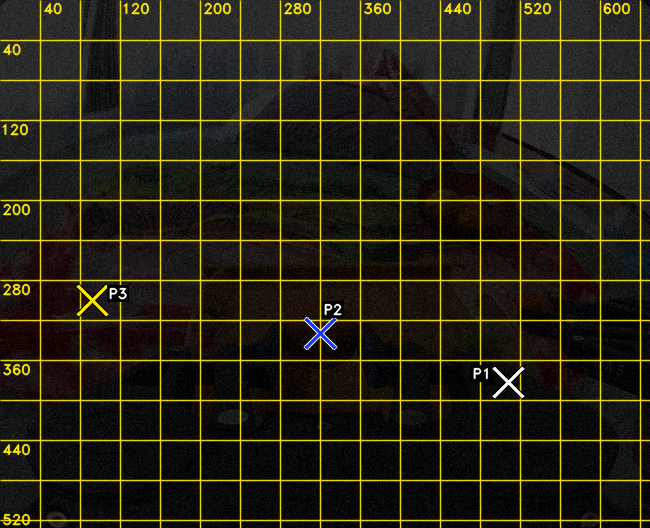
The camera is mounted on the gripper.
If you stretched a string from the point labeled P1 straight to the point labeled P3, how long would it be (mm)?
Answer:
About 415 mm
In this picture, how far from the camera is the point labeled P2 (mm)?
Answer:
About 129 mm
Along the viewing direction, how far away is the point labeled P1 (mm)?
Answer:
About 73 mm
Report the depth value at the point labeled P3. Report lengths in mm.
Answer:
About 300 mm
